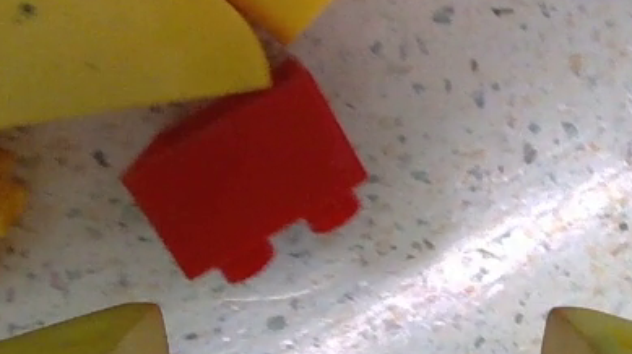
If you number the objects in this photo along a horizontal line so that the small red brick seen at (x=244, y=190) gets a larger number than the curved yellow brick seen at (x=38, y=52), do you start counting from the right or left?
Left.

If you ran np.fliplr on the photo, which side would the curved yellow brick seen at (x=38, y=52) appear on, left or right?
Right.

